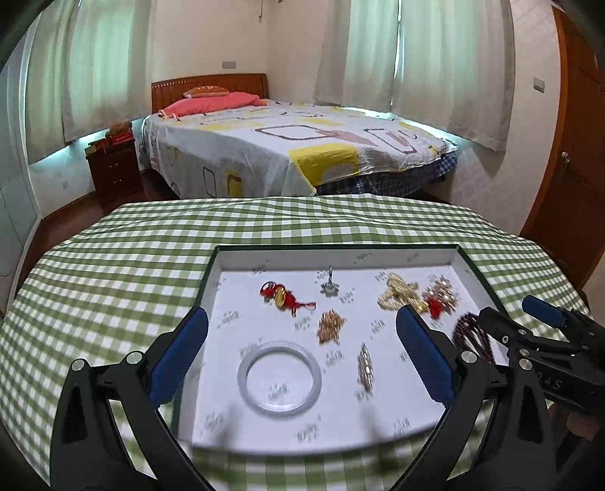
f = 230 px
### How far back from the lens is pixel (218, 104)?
5.3 ft

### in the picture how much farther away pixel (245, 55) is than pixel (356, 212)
5.0 ft

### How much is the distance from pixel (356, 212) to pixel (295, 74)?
7.6 ft

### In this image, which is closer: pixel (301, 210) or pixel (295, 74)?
pixel (301, 210)

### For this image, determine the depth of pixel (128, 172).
4.8 ft

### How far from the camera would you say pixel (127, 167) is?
4.7 ft

